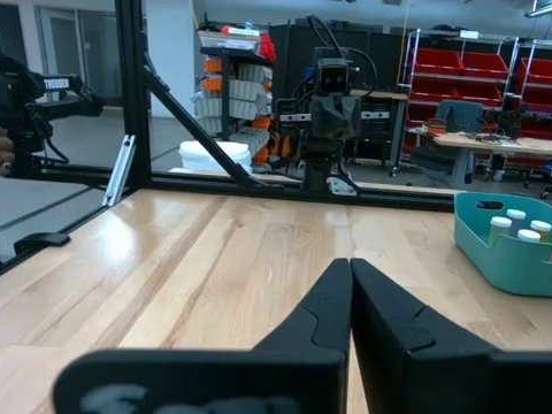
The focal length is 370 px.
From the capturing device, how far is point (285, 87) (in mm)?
3230

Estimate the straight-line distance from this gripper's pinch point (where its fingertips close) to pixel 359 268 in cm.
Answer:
1.3

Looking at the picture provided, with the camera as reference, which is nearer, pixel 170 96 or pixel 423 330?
pixel 423 330

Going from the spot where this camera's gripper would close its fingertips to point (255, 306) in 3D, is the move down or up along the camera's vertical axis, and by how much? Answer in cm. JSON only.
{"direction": "down", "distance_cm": 9.0}

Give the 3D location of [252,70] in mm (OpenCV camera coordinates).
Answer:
(-163, -979, 2703)

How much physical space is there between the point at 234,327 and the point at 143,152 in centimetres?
50.9

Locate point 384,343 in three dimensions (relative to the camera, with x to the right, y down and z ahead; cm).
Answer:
(2.0, 2.6, 6.8)

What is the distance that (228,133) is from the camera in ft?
8.928

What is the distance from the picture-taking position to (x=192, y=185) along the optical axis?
2.578 feet

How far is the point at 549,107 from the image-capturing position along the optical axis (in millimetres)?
3397

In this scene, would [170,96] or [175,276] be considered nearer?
[175,276]

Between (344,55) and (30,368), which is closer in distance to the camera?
(30,368)

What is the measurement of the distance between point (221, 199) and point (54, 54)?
16.051ft

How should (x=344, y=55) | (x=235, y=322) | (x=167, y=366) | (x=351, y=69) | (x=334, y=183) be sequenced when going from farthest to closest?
(x=334, y=183), (x=344, y=55), (x=351, y=69), (x=235, y=322), (x=167, y=366)

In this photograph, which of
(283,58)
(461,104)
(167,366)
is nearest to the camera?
(167,366)

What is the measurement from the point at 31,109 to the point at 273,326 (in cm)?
68.3

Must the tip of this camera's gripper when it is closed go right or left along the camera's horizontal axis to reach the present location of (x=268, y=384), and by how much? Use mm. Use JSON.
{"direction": "left", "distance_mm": 22}

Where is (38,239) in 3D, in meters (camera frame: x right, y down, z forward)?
(-0.319, 0.044, 0.533)

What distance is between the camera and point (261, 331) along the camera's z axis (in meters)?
0.370

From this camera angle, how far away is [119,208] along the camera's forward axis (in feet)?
2.225

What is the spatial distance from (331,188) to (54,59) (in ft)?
16.335

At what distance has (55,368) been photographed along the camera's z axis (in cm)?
32.1

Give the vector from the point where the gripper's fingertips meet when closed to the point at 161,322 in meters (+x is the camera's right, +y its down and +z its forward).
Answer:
(-0.134, 0.096, 0.274)

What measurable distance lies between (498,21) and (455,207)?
4250 millimetres

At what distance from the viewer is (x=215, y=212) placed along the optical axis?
2.250 feet

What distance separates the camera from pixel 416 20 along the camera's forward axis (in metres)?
3.810

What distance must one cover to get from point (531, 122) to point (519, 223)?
3.455 m
